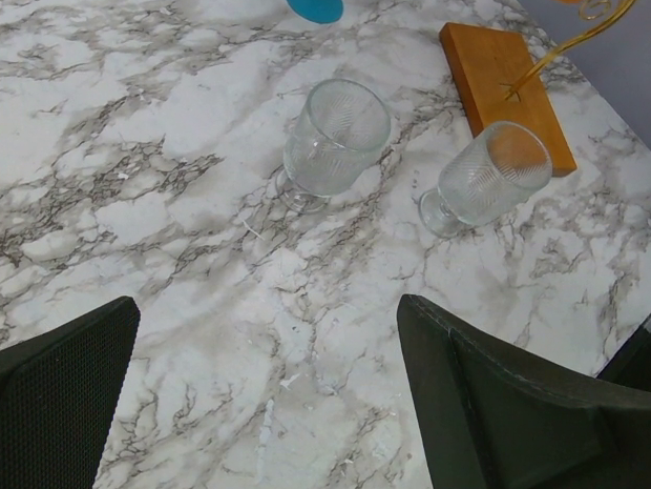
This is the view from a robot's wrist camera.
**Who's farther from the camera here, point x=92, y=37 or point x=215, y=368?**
Point x=92, y=37.

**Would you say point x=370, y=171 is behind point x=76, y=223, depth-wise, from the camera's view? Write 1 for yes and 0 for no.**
1

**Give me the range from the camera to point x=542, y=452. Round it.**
7 cm.

